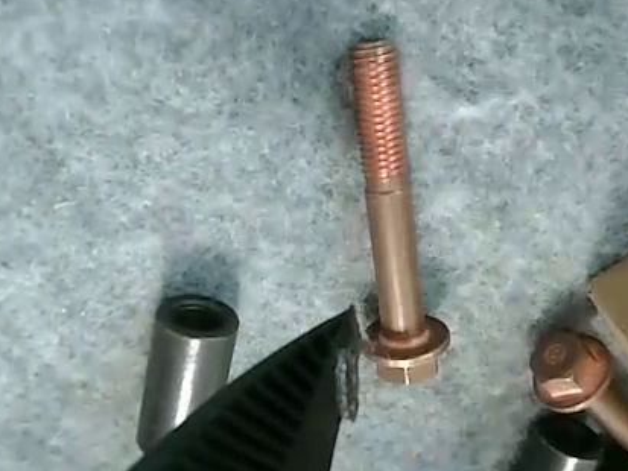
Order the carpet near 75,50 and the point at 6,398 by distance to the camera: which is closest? The carpet near 75,50
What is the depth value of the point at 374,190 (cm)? 14.4 cm
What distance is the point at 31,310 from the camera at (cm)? 15.6 cm
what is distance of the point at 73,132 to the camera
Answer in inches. 5.6 in
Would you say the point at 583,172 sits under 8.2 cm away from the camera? No
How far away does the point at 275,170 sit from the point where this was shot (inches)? 5.8 in
